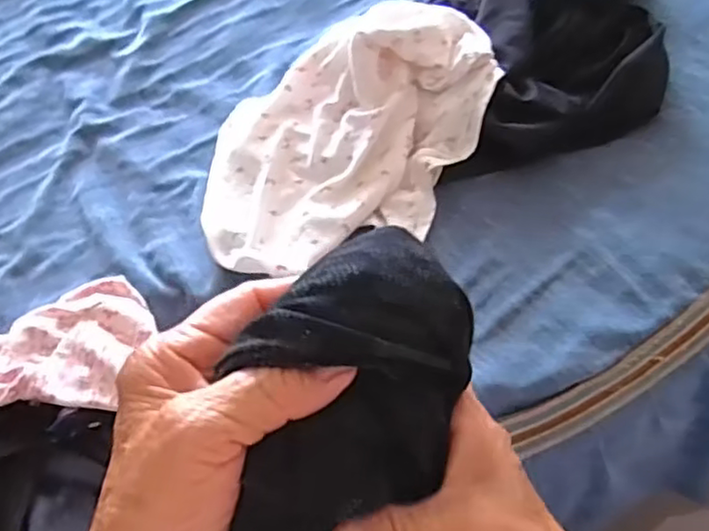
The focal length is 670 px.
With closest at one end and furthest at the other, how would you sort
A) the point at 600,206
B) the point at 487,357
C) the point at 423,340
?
1. the point at 423,340
2. the point at 487,357
3. the point at 600,206

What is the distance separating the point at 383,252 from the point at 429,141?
0.990 ft

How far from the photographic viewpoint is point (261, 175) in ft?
1.755

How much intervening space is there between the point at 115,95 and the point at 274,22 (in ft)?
0.563

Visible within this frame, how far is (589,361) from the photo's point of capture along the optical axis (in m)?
0.419

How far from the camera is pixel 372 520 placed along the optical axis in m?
0.239

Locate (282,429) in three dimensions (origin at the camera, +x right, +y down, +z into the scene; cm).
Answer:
(-2.4, 5.6, 23.3)

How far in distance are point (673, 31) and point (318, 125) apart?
349 millimetres

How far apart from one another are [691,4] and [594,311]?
1.176 feet

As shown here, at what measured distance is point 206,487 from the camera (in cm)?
21.7

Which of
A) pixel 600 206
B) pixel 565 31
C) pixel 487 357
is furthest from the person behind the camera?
pixel 565 31

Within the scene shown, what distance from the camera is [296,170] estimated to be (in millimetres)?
540

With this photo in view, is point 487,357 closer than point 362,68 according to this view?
Yes

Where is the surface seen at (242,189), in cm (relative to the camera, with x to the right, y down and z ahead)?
(-8.7, -6.1, 53.9)

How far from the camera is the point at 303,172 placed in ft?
1.768

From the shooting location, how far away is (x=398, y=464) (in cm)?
24.3

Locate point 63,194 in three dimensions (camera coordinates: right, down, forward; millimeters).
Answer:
(-246, -61, 600)

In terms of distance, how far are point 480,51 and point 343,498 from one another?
0.397 m

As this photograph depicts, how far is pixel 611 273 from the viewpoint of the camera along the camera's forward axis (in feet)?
1.490

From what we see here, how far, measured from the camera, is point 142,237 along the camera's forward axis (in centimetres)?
55.8

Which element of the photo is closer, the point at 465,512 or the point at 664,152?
the point at 465,512

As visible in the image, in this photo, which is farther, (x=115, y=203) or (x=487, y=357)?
(x=115, y=203)

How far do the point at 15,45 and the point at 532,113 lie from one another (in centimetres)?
53.8
